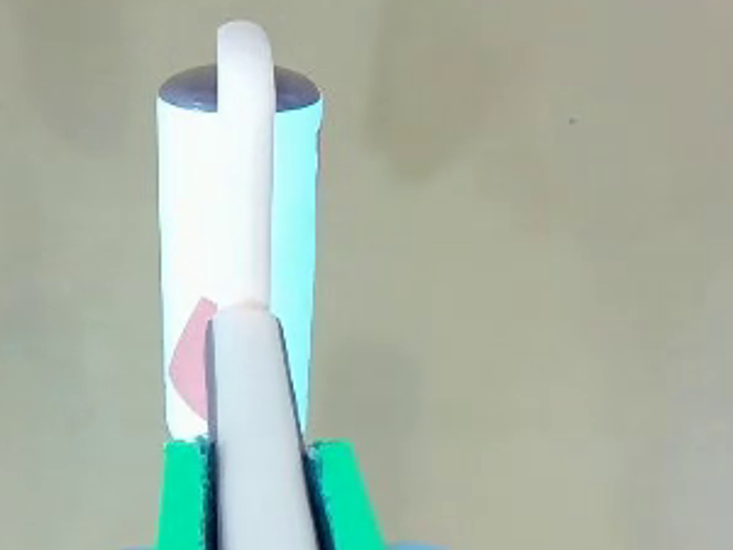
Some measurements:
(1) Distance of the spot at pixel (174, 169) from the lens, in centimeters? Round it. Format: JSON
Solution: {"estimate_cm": 21}
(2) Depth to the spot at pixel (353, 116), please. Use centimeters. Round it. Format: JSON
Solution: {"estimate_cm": 42}
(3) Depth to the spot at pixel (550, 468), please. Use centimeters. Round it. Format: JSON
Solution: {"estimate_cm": 46}
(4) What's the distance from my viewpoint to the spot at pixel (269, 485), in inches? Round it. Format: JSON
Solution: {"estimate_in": 6}
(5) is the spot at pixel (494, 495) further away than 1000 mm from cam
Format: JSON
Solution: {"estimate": false}
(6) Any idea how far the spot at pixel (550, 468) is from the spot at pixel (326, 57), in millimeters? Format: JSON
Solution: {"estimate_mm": 239}
